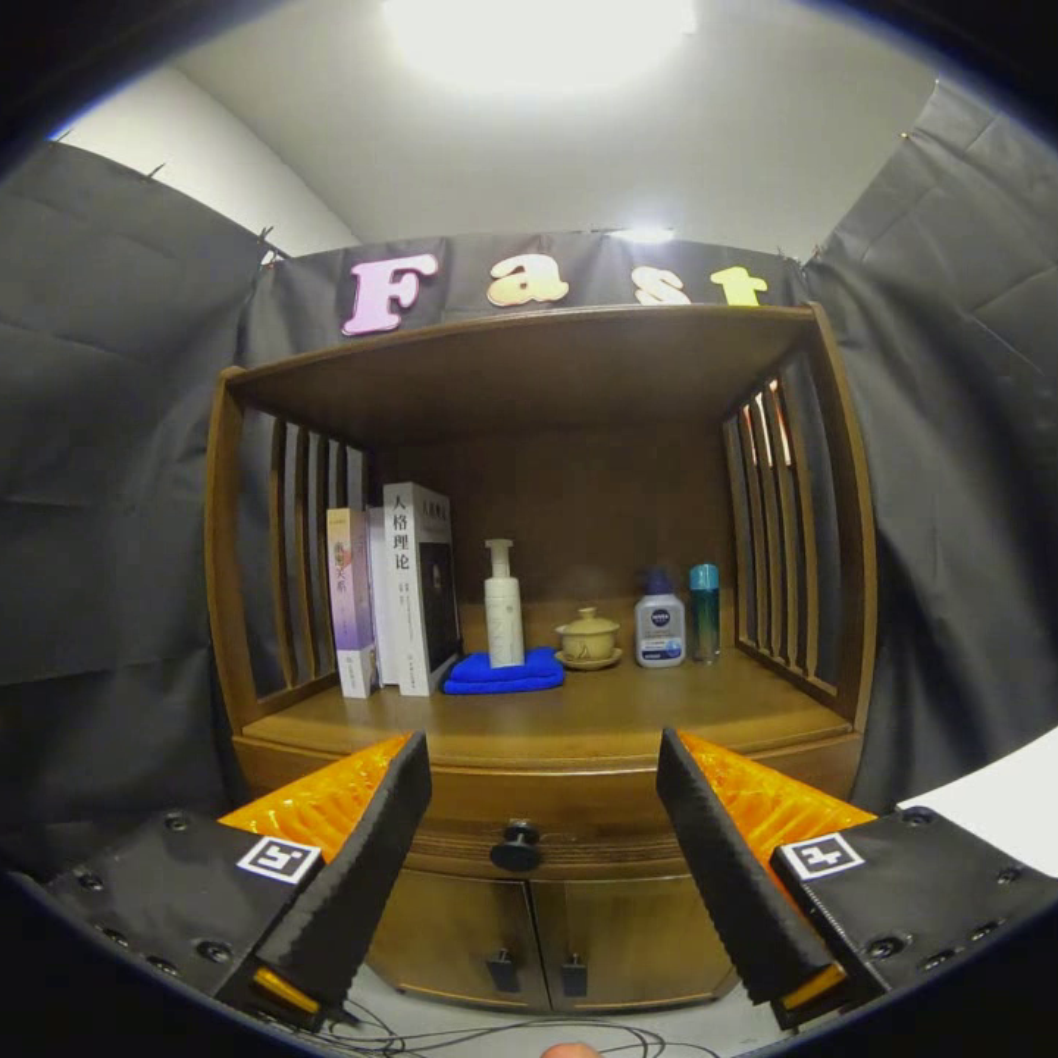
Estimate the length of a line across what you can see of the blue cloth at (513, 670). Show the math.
Physical size: about 12.5 cm
Opposite edges: (449, 676), (562, 667)
Size in pixels = sqrt((562 - 449)^2 + (676 - 667)^2) = 113 px
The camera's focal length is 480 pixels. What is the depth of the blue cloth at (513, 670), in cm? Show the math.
Distance from the camera = focal length * physical size / size in pixels = 480 * 12.5 / 113 = 53.1 cm
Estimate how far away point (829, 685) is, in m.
0.364
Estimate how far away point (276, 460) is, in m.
0.444
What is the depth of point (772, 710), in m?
0.368
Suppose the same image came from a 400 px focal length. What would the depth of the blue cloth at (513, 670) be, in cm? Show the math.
Distance from the camera = focal length * physical size / size in pixels = 400 * 12.5 / 113 = 44.2 cm
